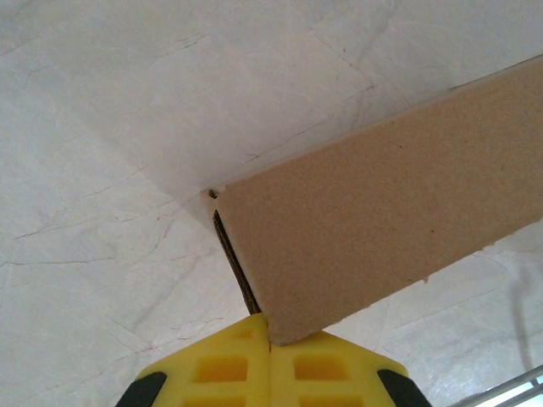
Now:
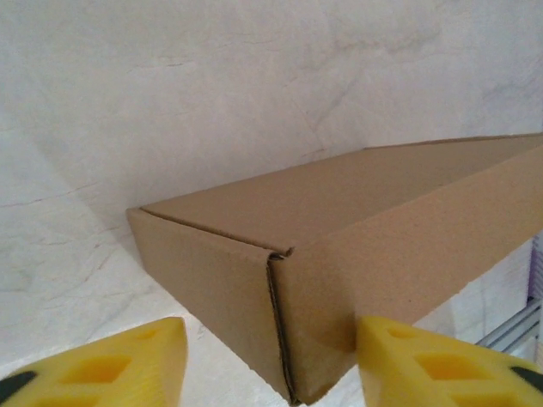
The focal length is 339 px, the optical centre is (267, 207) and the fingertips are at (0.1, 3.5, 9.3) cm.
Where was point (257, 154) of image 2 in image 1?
[293, 109]
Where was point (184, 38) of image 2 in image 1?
[193, 16]
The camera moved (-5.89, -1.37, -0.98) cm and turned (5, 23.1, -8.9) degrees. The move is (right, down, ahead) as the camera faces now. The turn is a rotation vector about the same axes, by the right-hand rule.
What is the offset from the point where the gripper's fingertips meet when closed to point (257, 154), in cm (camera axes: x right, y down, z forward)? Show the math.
In image 1: (293, 109)
Lens distortion: small
Without the rotation = (293, 109) rotated by (-5, -23.1, 8.9) degrees = (167, 131)
Shift in x = 167 − 257 = -90 px
Pixels from centre = 167 − 267 = -100 px
Depth = (focal length × move right − pixels from centre × move ahead) / shift = (339 × (-5.89) − (-100) × (-0.98)) / (-90) = (-1996.71 − 98) / (-90) = -2094.71 / (-90) = 23.3 cm
Right of the camera = (x − centre x) × depth / focal length = (257 − 267) × 23.3 / 339 = -0.7 cm
Down from the camera = (y − centre y) × depth / focal length = (154 − 207) × 23.3 / 339 = -3.6 cm
Offset = (right, down, depth) − fingertips = (-0.7, -3.6, 23.3) − (0.1, 3.5, 9.3) = (-0.8, -7.1, 14.0) cm
Between the fingers? no
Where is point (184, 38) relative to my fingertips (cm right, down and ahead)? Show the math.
In image 1: (193, 16)
Lens distortion: small
Without the rotation = (193, 16) rotated by (-5, -23.1, 8.9) degrees = (71, 4)
Shift in x = 71 − 184 = -113 px
Pixels from centre = 71 − 267 = -196 px
Depth = (focal length × move right − pixels from centre × move ahead) / shift = (339 × (-5.89) − (-196) × (-0.98)) / (-113) = (-1996.71 − 192.08) / (-113) = -2188.79 / (-113) = 19.4 cm
Right of the camera = (x − centre x) × depth / focal length = (184 − 267) × 19.4 / 339 = -4.7 cm
Down from the camera = (y − centre y) × depth / focal length = (38 − 207) × 19.4 / 339 = -9.7 cm
Offset = (right, down, depth) − fingertips = (-4.7, -9.7, 19.4) − (0.1, 3.5, 9.3) = (-4.8, -13.2, 10.1) cm
Between the fingers? no
